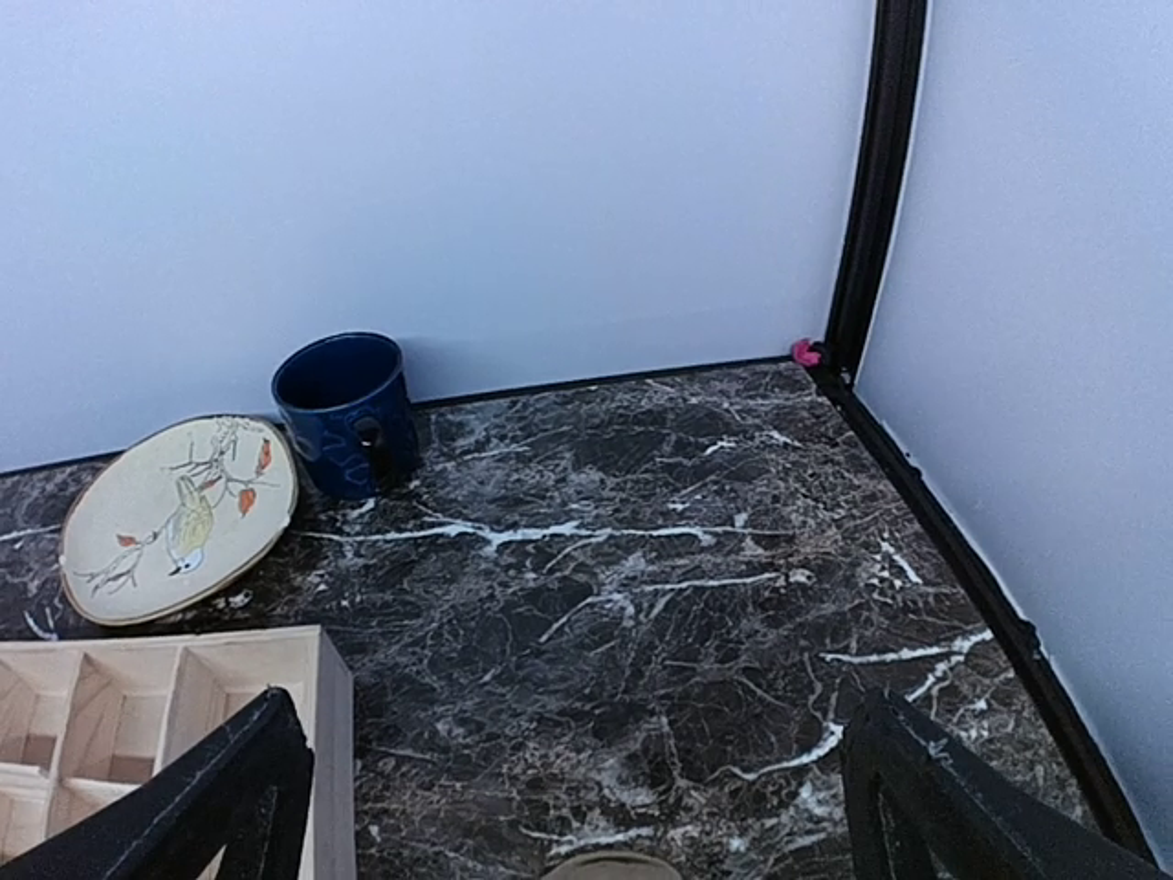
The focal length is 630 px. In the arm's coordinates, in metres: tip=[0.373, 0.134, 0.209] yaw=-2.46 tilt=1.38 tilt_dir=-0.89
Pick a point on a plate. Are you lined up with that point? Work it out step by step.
Plate: pixel (186, 512)
Spot straight below the gripper: below the picture
Gap right in the picture: about -0.286 m
Gap up in the picture: about 0.243 m
Picture right, in the arm's axes = (cos(yaw), sin(yaw)) = (cos(-2.46), sin(-2.46)) = (-0.777, -0.630)
Picture up, in the arm's axes = (-sin(yaw), cos(yaw)) = (0.630, -0.777)
Move = gap right * picture right + gap up * picture up = -0.286 * (-0.777, -0.630) + 0.243 * (0.630, -0.777) = (0.375, -0.009) m
New position = tip + move = (0.373, 0.134) + (0.375, -0.009) = (0.748, 0.125) m
Distance to move = sqrt(0.375^2 + (-0.009)^2) = 0.375 m
Lined up (within 0.02 m)? 0.375 >= 0.02, so no
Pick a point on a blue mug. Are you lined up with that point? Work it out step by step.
Blue mug: pixel (339, 440)
Spot straight below the gripper: below the picture
Gap right in the picture: about -0.149 m
Gap up in the picture: about 0.257 m
Picture right, in the arm's axes = (cos(yaw), sin(yaw)) = (cos(-2.46), sin(-2.46)) = (-0.777, -0.630)
Picture up, in the arm's axes = (-sin(yaw), cos(yaw)) = (0.630, -0.777)
Move = gap right * picture right + gap up * picture up = -0.149 * (-0.777, -0.630) + 0.257 * (0.630, -0.777) = (0.278, -0.106) m
New position = tip + move = (0.373, 0.134) + (0.278, -0.106) = (0.651, 0.028) m
Distance to move = sqrt(0.278^2 + (-0.106)^2) = 0.298 m
Lined up (within 0.02 m)? 0.298 >= 0.02, so no
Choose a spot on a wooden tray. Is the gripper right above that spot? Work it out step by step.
Wooden tray: pixel (96, 714)
Spot straight below the gripper: below the picture
Gap right in the picture: about -0.264 m
Gap up in the picture: about 0.070 m
Picture right, in the arm's axes = (cos(yaw), sin(yaw)) = (cos(-2.46), sin(-2.46)) = (-0.777, -0.630)
Picture up, in the arm's axes = (-sin(yaw), cos(yaw)) = (0.630, -0.777)
Move = gap right * picture right + gap up * picture up = -0.264 * (-0.777, -0.630) + 0.070 * (0.630, -0.777) = (0.249, 0.112) m
New position = tip + move = (0.373, 0.134) + (0.249, 0.112) = (0.622, 0.246) m
Distance to move = sqrt(0.249^2 + 0.112^2) = 0.273 m
Lined up (within 0.02 m)? 0.273 >= 0.02, so no
